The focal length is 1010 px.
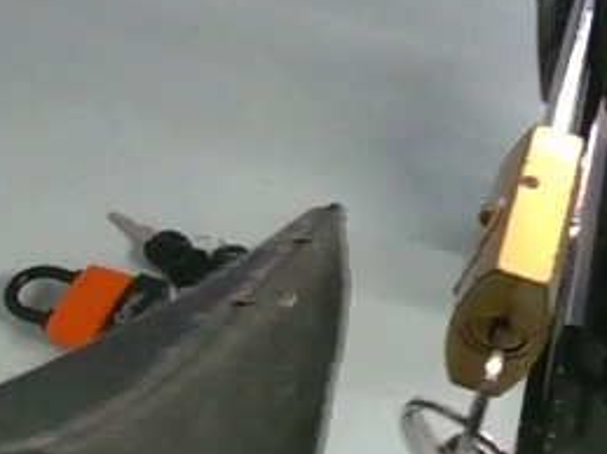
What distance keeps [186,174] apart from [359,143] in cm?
10.6

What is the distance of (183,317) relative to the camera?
0.106 meters

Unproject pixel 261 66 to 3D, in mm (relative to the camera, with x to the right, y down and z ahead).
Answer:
(-26, -105, 680)

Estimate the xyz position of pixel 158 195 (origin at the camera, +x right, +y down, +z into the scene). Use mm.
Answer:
(-77, -19, 605)

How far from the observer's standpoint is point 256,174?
2.038ft

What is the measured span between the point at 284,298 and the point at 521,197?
0.108ft

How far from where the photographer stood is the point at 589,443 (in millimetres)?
522

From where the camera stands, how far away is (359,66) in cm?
68.9

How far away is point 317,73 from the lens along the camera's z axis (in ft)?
2.232

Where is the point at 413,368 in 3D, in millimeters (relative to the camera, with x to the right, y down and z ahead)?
(59, 75, 547)

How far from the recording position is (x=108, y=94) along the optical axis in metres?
0.652

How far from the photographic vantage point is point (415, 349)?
556 millimetres

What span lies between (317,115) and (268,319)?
1.799ft

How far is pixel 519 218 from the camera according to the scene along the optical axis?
0.419 ft

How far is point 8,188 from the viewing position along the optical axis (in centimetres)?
59.9

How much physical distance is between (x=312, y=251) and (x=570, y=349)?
0.448 meters

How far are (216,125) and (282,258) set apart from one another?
52.6 centimetres
